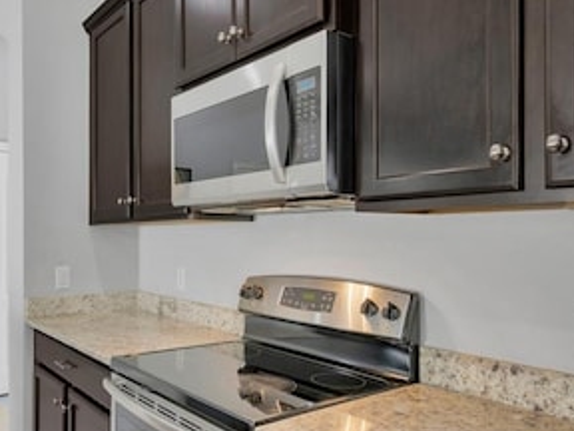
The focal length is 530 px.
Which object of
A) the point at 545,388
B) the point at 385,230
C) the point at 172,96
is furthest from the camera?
the point at 172,96

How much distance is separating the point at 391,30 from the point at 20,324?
2214mm

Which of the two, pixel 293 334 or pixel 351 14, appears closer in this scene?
pixel 351 14

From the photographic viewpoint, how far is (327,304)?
1756mm

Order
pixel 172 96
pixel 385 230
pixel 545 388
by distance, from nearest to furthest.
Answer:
pixel 545 388
pixel 385 230
pixel 172 96

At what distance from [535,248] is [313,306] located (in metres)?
0.68

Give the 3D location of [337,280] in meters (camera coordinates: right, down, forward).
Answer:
(0.15, 0.22, 1.78)

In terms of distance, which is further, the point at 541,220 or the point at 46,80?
the point at 46,80

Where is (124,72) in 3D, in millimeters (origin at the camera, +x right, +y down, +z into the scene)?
(-770, -660, 2416)

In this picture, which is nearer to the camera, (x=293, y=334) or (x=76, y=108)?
(x=293, y=334)

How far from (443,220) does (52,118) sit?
2057mm

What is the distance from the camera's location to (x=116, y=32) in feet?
8.13

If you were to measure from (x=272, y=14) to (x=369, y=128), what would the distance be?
45 cm

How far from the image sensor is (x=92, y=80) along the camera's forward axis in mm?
2684

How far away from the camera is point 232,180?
161 cm

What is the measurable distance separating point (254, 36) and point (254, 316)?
1.02 metres

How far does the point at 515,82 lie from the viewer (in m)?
1.10

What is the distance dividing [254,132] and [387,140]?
404 mm

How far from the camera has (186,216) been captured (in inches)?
81.6

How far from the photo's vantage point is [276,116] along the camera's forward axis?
4.58 feet

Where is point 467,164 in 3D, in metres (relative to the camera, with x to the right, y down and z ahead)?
(0.36, -0.10, 1.17)

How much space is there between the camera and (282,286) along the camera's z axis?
1.94m

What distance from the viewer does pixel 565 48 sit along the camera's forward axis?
1.04 meters
